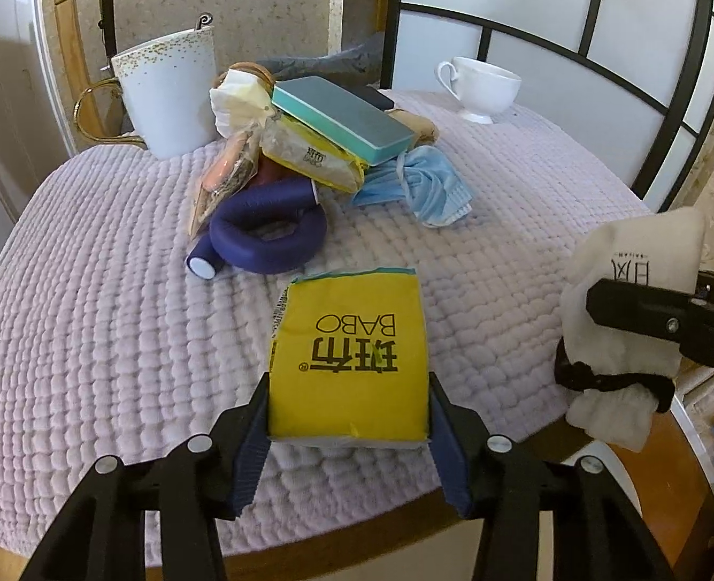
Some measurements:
Report the depth value at pixel [85, 265]. (Unit: centimeters) Roughly is fine. Number only.
17
In this image, which is closer: pixel [416, 336] or pixel [375, 68]?
pixel [416, 336]
Who's farther from the camera here, pixel [126, 261] or pixel [605, 309]?
pixel [126, 261]
If you measured from the camera, would pixel [516, 377] or pixel [421, 277] be closer?
pixel [516, 377]
If I drew a straight line from pixel [605, 309] to pixel [516, 377], how long would it be? (Unit: centimeters) Roughly is fine. Number only.
5
Using depth, how far is pixel [416, 336] from pixel [126, 261]? (Unit: centimeters) Roughly is fine. Number only.
18
